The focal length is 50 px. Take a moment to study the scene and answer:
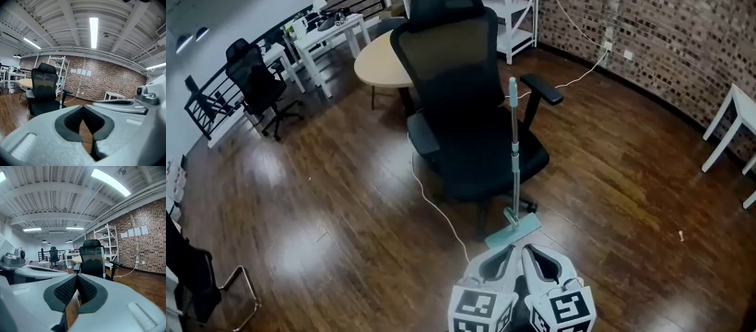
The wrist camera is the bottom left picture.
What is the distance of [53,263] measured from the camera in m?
3.50

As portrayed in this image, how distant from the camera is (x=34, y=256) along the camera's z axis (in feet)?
14.04

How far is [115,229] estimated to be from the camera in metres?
2.35

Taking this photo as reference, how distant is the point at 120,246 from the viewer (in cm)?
225.4

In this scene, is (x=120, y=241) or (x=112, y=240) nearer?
(x=120, y=241)

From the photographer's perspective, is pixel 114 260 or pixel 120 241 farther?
pixel 114 260

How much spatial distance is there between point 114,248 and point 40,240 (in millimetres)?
6524

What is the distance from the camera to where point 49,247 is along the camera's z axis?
500.1cm

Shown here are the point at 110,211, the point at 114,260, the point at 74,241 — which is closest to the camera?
the point at 110,211

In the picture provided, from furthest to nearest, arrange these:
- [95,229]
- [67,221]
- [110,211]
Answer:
[95,229] → [67,221] → [110,211]

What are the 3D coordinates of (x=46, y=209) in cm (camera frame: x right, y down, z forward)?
(-170.9, -189.7, 184.7)

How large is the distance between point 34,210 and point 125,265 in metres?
4.97

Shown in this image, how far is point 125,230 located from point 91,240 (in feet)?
6.56

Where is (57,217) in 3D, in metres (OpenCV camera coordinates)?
(-1.251, -1.601, 2.232)

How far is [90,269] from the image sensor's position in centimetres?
96.5

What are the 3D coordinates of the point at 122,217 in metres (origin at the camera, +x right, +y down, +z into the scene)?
(1.819, -1.403, 1.917)

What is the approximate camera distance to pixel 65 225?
4.11 meters

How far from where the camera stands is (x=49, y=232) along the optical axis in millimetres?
4102

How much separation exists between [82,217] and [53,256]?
113.91 inches

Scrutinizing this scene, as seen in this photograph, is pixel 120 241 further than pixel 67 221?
No

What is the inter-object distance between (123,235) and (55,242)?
5687 millimetres

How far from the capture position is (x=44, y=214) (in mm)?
1957

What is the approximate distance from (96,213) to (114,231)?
148.0cm
